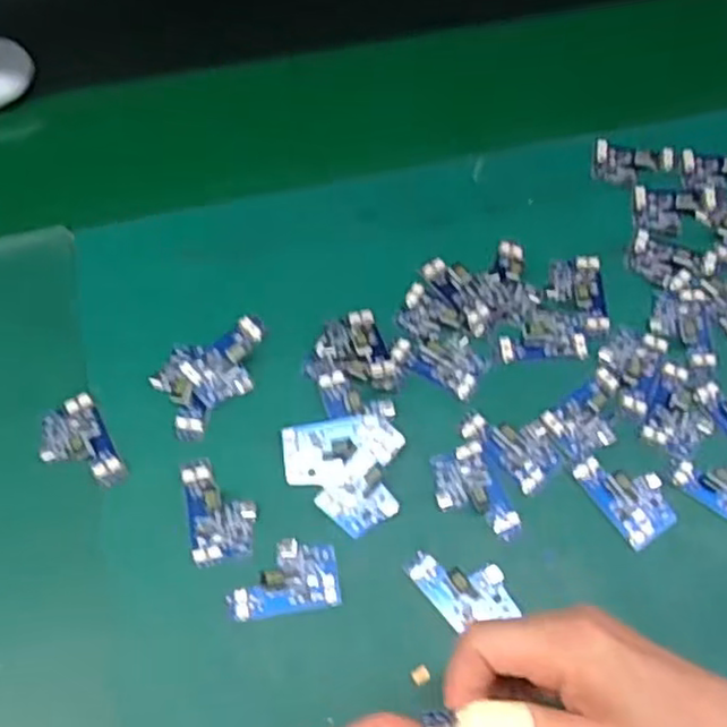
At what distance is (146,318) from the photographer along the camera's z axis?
489 mm

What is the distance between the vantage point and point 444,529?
42.1 cm

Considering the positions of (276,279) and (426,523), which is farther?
(276,279)

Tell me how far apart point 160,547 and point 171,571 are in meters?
0.015

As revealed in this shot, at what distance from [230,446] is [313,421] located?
49 millimetres

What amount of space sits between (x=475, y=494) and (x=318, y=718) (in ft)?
0.462

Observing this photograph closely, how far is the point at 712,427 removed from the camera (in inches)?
17.46

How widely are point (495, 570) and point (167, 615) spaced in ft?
0.562

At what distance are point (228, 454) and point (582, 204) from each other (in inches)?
11.38

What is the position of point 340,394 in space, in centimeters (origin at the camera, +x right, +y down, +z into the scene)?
(-1.3, 1.9, 45.7)

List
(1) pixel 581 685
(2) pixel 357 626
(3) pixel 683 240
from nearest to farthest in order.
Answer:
(1) pixel 581 685
(2) pixel 357 626
(3) pixel 683 240

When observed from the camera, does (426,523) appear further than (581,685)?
Yes

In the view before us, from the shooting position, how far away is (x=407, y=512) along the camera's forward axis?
0.424 m

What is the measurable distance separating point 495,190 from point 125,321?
25.8 centimetres

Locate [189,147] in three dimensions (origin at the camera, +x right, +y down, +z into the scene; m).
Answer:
(-0.140, -0.174, 0.636)

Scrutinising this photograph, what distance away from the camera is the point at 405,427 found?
44.6 cm

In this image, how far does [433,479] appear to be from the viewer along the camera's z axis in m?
0.433

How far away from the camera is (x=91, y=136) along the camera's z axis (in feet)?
2.028

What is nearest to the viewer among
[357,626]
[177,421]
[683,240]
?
[357,626]

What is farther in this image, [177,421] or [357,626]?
[177,421]

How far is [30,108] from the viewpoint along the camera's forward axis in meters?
0.595

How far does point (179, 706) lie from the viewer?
38.2 centimetres

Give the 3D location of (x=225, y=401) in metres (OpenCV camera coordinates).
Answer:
(-0.080, 0.023, 0.459)
